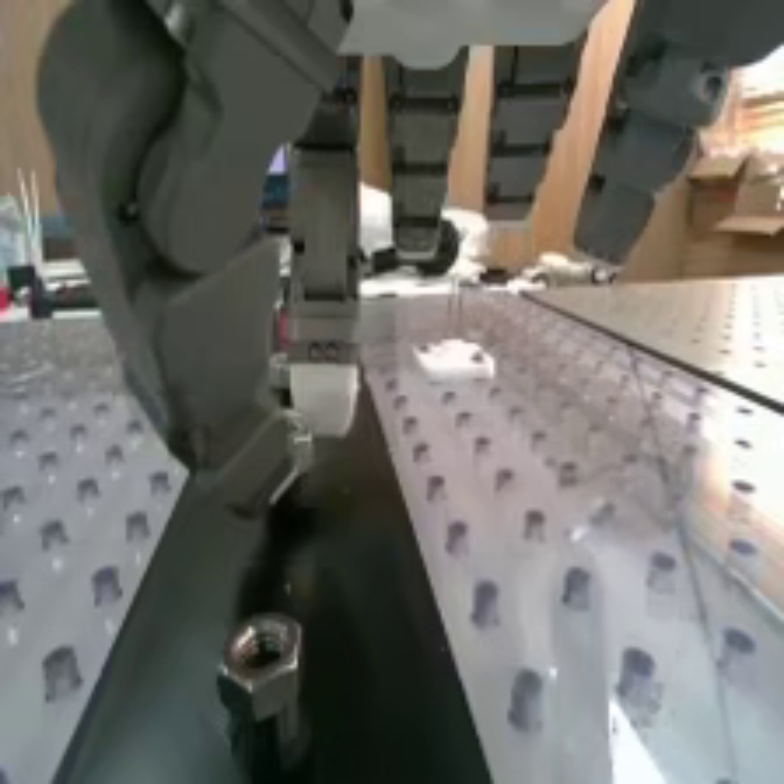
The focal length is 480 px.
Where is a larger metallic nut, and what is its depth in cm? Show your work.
Position in the image: (260, 666)
Edges: (222, 668), (299, 668)
Size in the image = 299 - 222 = 77 px
Physical size: about 1.2 cm
Depth = focal length * physical size / size in the image = 480 * 1.2 / 77 = 7.5 cm
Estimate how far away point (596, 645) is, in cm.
10.6
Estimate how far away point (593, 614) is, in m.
0.114
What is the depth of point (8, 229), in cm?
104.7
